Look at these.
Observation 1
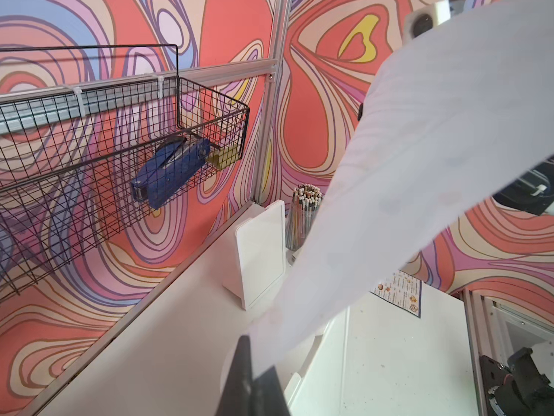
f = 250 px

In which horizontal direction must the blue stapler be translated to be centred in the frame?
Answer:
Right
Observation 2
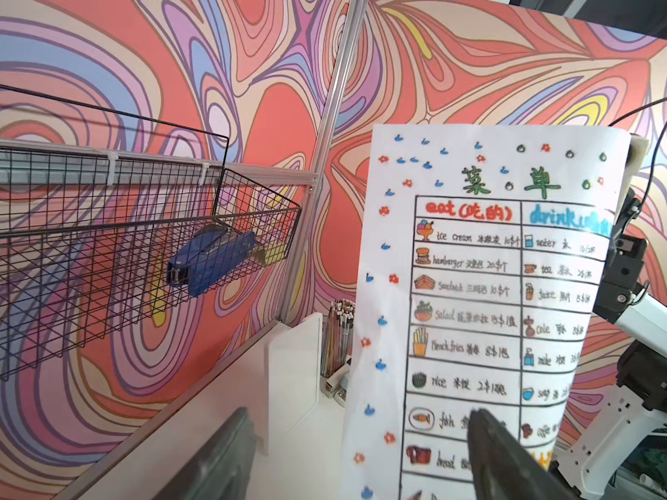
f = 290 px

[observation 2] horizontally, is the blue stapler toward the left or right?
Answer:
Left
